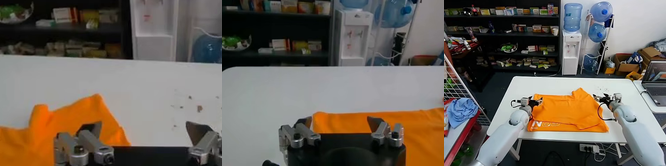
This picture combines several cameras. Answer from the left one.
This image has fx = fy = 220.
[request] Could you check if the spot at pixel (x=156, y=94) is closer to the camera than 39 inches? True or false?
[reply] True.
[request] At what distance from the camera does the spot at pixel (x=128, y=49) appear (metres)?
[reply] ~1.771 metres.
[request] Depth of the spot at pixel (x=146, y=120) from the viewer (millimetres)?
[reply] ~349 millimetres.
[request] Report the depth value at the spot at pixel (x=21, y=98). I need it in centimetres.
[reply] ~43.7 centimetres.
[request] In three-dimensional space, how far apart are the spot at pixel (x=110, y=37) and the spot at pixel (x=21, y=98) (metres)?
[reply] ~1.491 metres.
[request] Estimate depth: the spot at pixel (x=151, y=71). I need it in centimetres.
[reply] ~46.1 centimetres.
